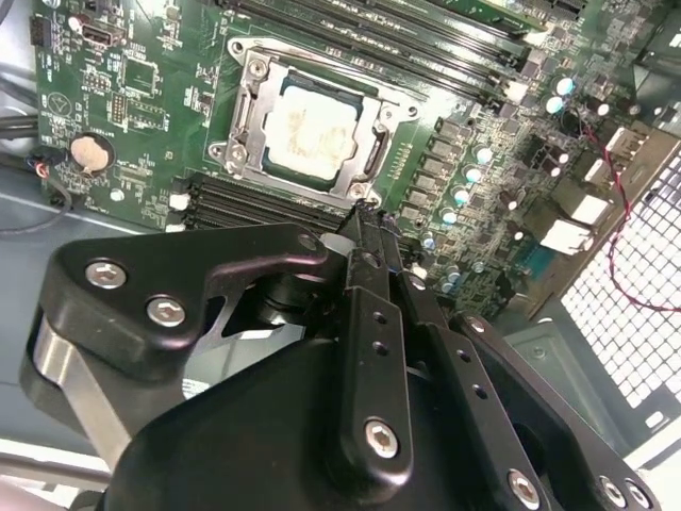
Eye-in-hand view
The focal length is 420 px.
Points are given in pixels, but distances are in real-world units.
The straight-line distance between the spot at pixel x=494, y=374 and the spot at pixel x=453, y=132 is 15.3 cm.
The straight-line distance between the spot at pixel x=152, y=197 and the spot at pixel x=386, y=112 is 14.6 cm.
The straight-line distance between the spot at pixel x=60, y=63 and the spot at pixel x=326, y=344 is 21.9 cm.
